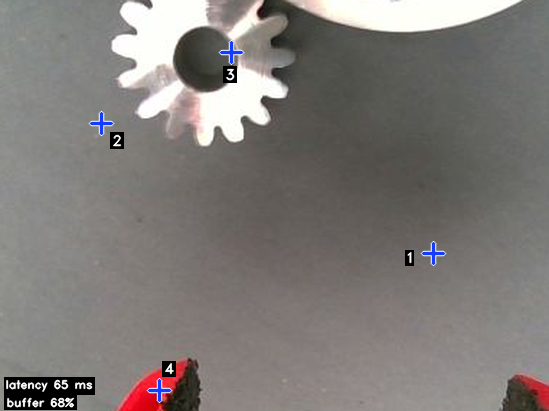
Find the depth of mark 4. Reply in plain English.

Depth: 0.08 m.

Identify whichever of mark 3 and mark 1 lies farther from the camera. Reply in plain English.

Mark 1 lies farther out.

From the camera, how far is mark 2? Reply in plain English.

Around 0.16 m.

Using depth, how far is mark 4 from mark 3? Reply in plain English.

Close to 0.09 m.

